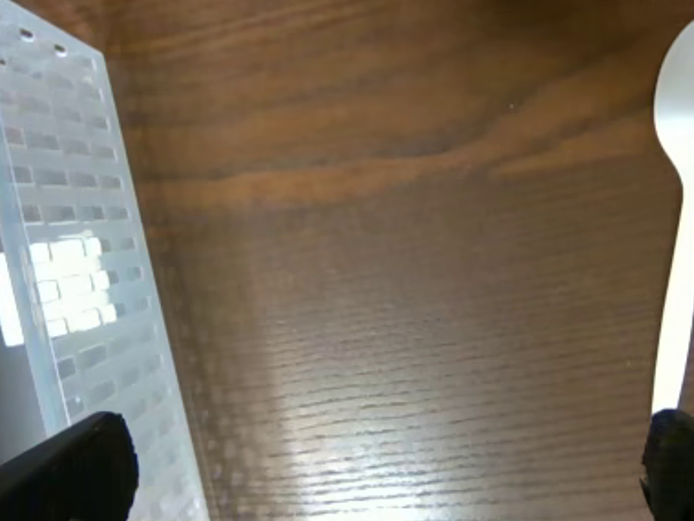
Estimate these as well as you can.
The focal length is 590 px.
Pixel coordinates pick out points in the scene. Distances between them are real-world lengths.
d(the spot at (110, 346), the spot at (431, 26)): 0.18 meters
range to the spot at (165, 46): 0.27 meters
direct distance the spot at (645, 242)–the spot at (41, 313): 0.23 meters
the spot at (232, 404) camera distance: 0.28 meters
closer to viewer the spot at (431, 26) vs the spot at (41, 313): the spot at (41, 313)
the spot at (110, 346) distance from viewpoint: 0.24 meters
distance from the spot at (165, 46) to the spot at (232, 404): 0.17 meters
